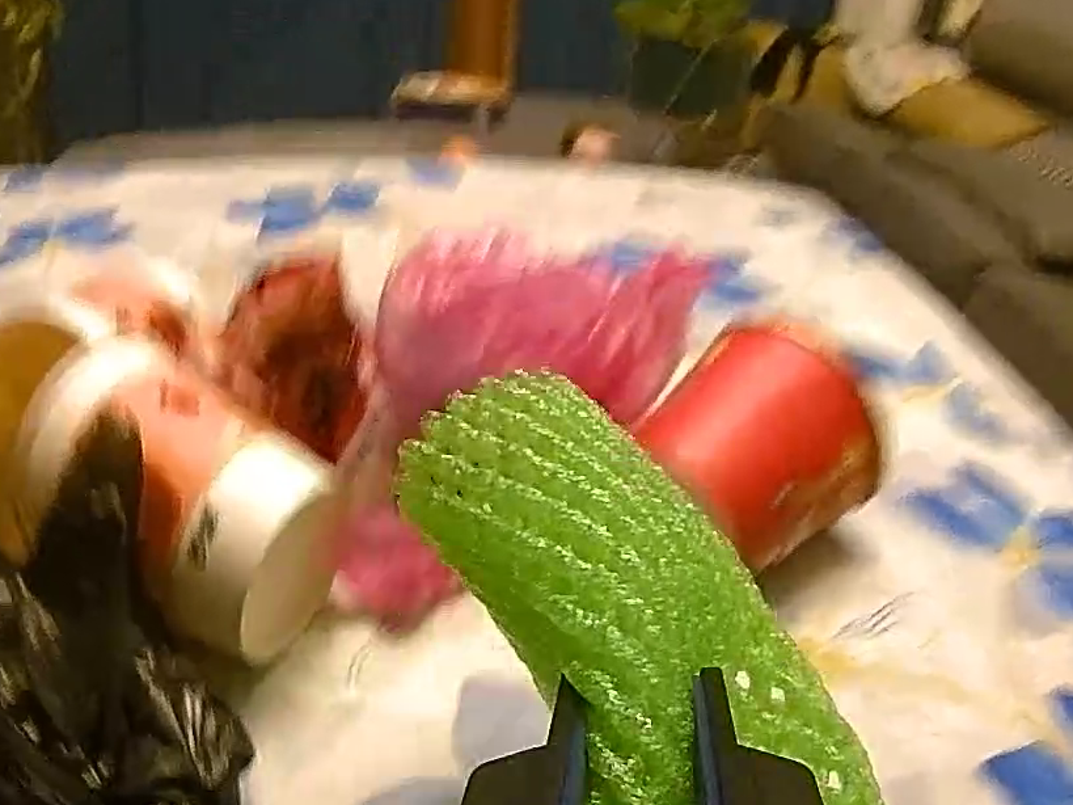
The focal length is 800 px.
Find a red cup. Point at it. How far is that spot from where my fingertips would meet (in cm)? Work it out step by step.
Where the fingertips would meet: pixel (640, 707), depth ≈ 13.1 cm
Red cup: pixel (764, 430), depth ≈ 23.5 cm
Forward = object depth - fingertip depth = 23.5 - 13.1 = 10.4 cm
Right of the fingertips ≈ 3.7 cm
Down from the fingertips ≈ -5.5 cm
Distance = sqrt(forward^2 + right^2 + down^2) = sqrt(10.4^2 + 3.7^2 + (-5.5)^2) = 12.3 cm
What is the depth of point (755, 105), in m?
2.435
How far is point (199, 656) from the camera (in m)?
0.193
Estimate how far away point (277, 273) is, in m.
0.219
